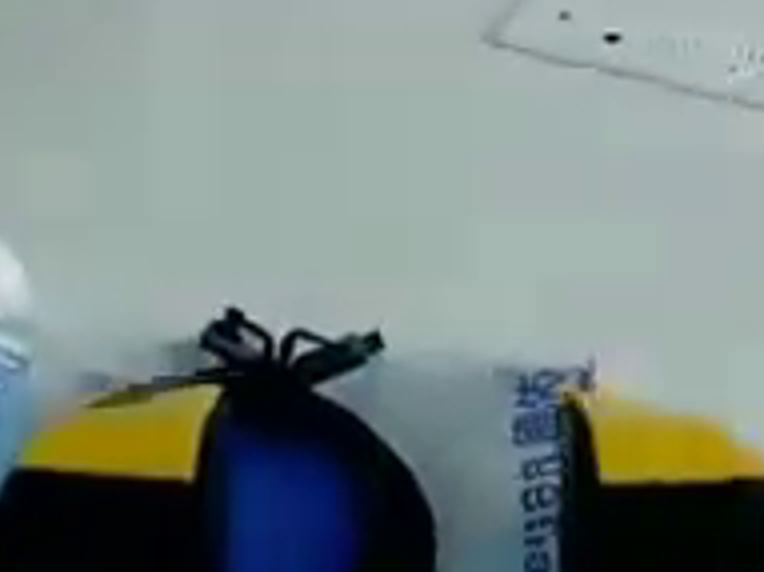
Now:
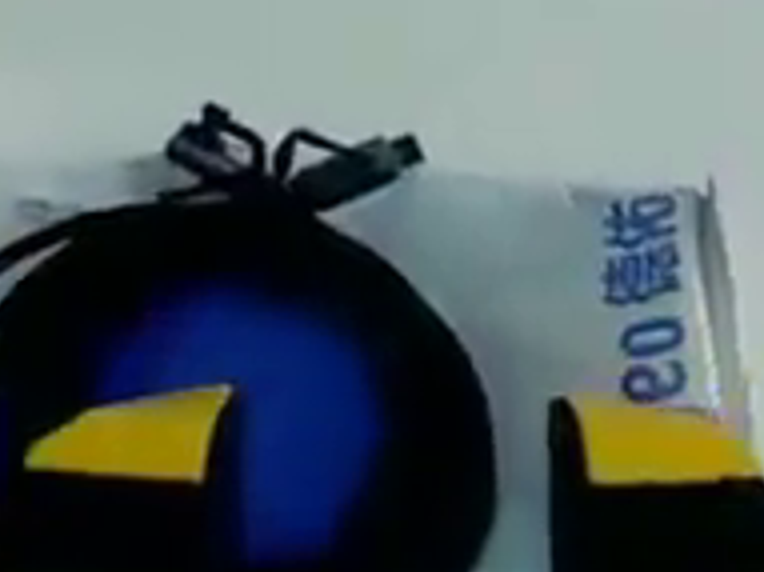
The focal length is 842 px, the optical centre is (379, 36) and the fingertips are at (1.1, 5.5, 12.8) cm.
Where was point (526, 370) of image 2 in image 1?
[460, 491]
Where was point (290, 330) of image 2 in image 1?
[287, 462]
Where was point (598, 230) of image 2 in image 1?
[509, 395]
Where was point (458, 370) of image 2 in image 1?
[412, 493]
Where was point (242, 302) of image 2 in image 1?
[262, 448]
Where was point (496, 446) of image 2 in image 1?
[438, 544]
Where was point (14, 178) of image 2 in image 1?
[79, 355]
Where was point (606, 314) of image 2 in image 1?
[513, 452]
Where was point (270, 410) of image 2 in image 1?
[262, 510]
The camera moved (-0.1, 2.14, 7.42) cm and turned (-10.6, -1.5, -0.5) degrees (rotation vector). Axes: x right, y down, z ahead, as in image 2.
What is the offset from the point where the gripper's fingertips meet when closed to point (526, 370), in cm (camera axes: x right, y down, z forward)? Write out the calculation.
In image 1: (460, 491)
Lens distortion: too large to triangulate
Estimated depth: about 15.1 cm
Right of the camera: about 2.8 cm
Down from the camera: about 6.4 cm
Offset = (right, down, depth) - fingertips = (2.8, 6.4, 15.1) - (1.1, 5.5, 12.8) = (1.7, 0.9, 2.3) cm
Between the fingers? no
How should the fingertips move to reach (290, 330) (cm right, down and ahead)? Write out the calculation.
In image 1: (287, 462)
Lens distortion: too large to triangulate
Estimated depth: about 15.9 cm
Right of the camera: about -1.8 cm
Down from the camera: about 5.8 cm
Offset = (right, down, depth) - fingertips = (-1.8, 5.8, 15.9) - (1.1, 5.5, 12.8) = (-2.9, 0.3, 3.1) cm
Between the fingers? no
